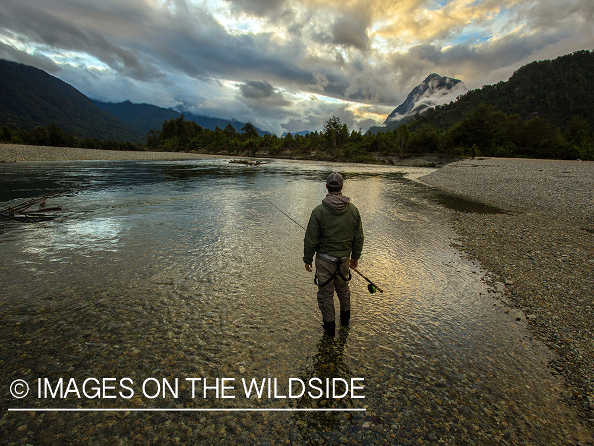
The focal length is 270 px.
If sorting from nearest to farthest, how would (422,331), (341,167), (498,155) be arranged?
(422,331) → (341,167) → (498,155)

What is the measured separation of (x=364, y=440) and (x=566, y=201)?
67.8ft

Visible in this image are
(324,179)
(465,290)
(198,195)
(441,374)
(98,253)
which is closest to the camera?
(441,374)

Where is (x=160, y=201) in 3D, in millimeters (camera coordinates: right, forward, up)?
(-8739, 17114, 1356)

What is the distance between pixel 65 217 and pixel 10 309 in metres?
8.83

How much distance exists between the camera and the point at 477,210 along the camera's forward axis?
1628cm

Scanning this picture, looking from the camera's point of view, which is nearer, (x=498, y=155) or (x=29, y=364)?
(x=29, y=364)

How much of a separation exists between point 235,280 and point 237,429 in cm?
403

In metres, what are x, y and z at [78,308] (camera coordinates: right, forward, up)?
(-4.68, 5.73, -1.84)

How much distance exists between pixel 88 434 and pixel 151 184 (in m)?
25.0

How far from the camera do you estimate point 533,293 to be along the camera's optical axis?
657cm

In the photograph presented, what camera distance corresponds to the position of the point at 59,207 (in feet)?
44.6

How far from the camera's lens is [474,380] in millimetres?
4184

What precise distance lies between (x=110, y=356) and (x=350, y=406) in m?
3.92

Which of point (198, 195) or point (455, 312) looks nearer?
point (455, 312)

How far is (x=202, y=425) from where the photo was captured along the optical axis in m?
3.43

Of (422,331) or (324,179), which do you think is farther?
(324,179)

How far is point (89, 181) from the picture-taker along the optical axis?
25.2m

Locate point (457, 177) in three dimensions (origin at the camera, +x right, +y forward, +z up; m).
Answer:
(20.75, 34.35, 5.89)

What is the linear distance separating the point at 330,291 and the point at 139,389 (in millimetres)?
3274

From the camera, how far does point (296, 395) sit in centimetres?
392

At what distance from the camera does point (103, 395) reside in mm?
3808

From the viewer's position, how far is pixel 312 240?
475 centimetres
